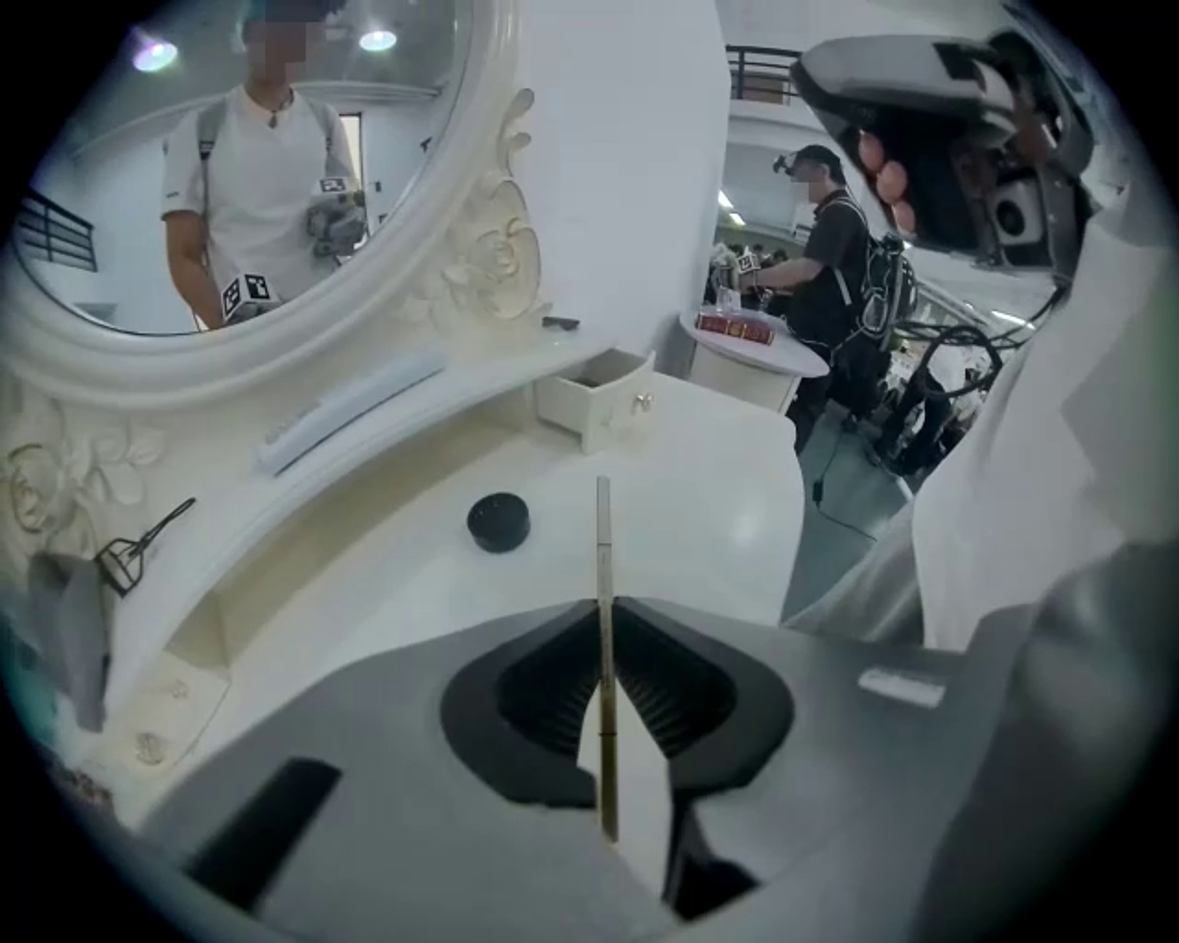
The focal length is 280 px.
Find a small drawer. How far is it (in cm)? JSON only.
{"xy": [595, 398], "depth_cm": 27.4}
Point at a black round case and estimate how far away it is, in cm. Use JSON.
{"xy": [496, 520], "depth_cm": 21.3}
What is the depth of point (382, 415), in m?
0.187
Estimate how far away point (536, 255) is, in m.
0.330
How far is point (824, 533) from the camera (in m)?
1.148
